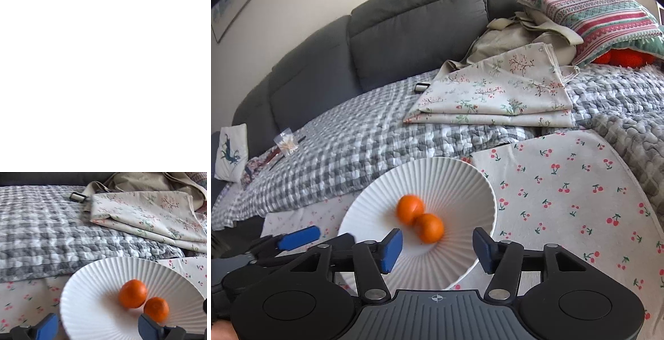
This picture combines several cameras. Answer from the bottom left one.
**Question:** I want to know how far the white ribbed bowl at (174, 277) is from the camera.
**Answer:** 30.7 centimetres

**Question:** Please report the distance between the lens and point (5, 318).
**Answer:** 23.5 centimetres

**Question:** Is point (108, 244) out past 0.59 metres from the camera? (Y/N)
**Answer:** N

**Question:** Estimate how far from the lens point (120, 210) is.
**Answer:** 46.0 centimetres

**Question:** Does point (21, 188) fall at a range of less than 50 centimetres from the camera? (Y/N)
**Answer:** N

